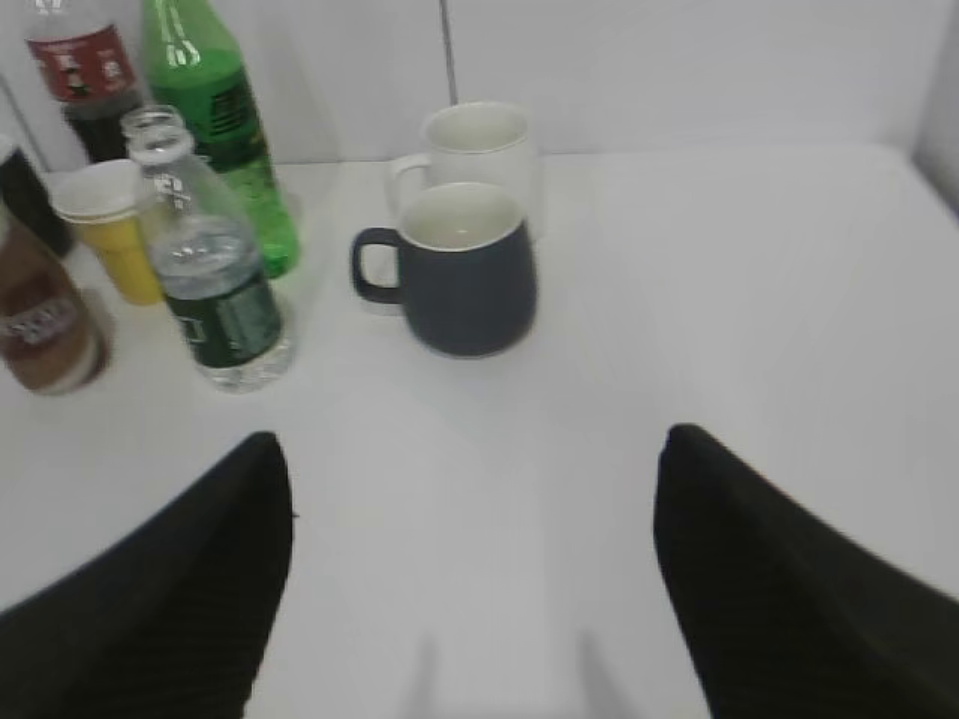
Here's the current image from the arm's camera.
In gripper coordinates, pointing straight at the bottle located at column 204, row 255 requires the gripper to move down.
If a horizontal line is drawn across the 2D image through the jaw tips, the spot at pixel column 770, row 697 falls below it.
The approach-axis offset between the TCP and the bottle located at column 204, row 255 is 27.7 cm.
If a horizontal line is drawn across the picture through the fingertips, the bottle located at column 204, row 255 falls above it.
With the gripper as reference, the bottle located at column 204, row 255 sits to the left.
